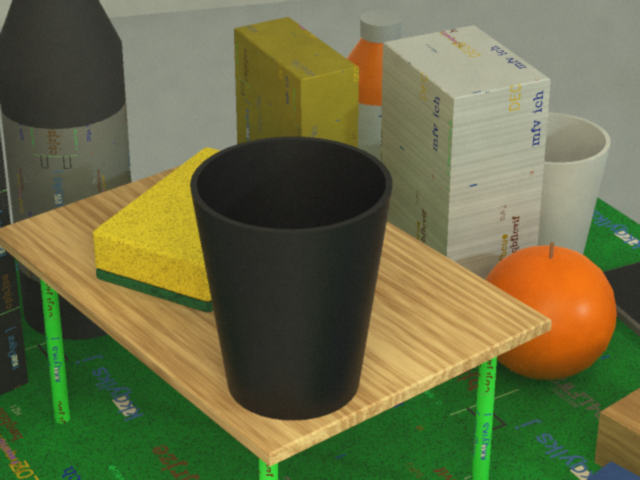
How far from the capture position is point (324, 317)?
2.345ft

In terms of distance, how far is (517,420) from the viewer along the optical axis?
95.6cm

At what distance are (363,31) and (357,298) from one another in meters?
0.449

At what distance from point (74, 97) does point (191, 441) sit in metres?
0.213

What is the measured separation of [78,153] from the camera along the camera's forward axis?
96.5 cm

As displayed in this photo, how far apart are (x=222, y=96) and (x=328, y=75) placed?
247.1 cm

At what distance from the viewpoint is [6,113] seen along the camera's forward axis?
967 millimetres

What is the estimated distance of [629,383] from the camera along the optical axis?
0.989 meters

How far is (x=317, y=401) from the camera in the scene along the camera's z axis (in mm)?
745

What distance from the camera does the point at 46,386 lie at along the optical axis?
986mm

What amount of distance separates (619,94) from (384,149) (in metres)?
2.467

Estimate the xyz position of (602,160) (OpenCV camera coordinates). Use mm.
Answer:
(186, -52, 1059)

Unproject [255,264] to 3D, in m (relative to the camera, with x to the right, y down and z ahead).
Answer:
(-0.028, 0.011, 0.696)

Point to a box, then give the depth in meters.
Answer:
(464, 144), 0.968 meters

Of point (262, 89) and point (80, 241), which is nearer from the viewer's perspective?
point (80, 241)

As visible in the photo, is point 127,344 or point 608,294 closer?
point 127,344

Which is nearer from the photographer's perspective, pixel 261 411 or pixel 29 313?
pixel 261 411

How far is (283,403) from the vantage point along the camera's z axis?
2.437 feet
